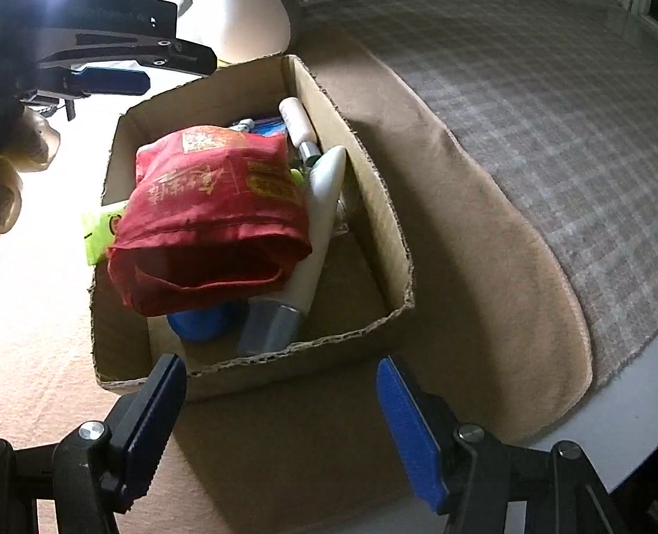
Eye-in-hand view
### Can you measure the spot at pixel (x=271, y=337) to the spot at pixel (x=575, y=201)? Answer in cm. Leave out the unit.
27.5

### Where along the depth axis is the spot at pixel (x=271, y=337), counting from the camera? Answer in cm. Leave out the unit.
17.4

### What is the true 3D distance from the spot at pixel (x=159, y=381) to the spot at pixel (x=128, y=354)? Answer in cm. Leave out the unit.
11.7

### Please compare the spot at pixel (x=128, y=354) and the spot at pixel (x=198, y=381) and say which is nearer to the camera.
spot at pixel (x=198, y=381)

### how far is it the spot at pixel (x=320, y=31) to the spot at pixel (x=313, y=227)
Answer in cm. Leave out the unit.
39.6

### Compute the depth of the spot at pixel (x=320, y=31) in camera coordinates. Answer in cm. Leave out the unit.
43.4

